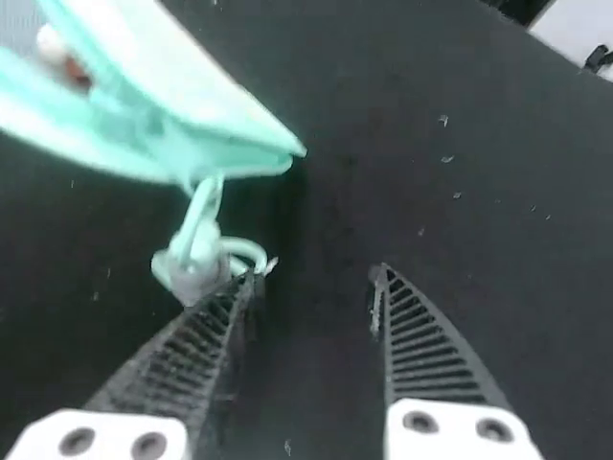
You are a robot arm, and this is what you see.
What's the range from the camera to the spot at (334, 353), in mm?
221 mm

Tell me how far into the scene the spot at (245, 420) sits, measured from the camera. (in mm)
198 mm

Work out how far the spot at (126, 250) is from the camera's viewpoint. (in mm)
220 mm

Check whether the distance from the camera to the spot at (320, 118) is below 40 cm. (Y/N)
Y

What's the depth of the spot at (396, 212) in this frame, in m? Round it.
0.27 m

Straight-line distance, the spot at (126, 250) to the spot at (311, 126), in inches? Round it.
5 in

